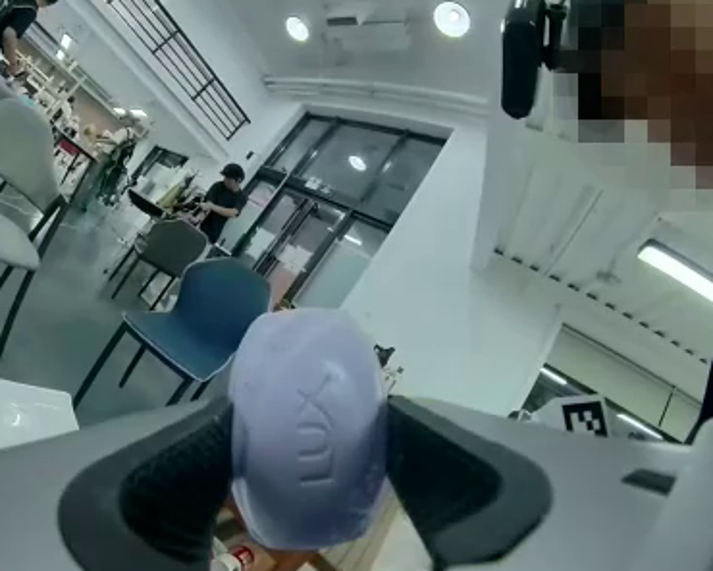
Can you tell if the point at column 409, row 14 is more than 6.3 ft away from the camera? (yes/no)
Yes

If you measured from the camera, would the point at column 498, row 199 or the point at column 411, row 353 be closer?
The point at column 498, row 199

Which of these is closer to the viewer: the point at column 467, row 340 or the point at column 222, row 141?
The point at column 467, row 340

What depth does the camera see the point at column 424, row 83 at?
14.8 ft

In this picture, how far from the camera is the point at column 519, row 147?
5.5 ft

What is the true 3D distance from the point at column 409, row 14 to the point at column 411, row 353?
16.1 ft

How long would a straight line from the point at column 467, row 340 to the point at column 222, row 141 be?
20.2 ft

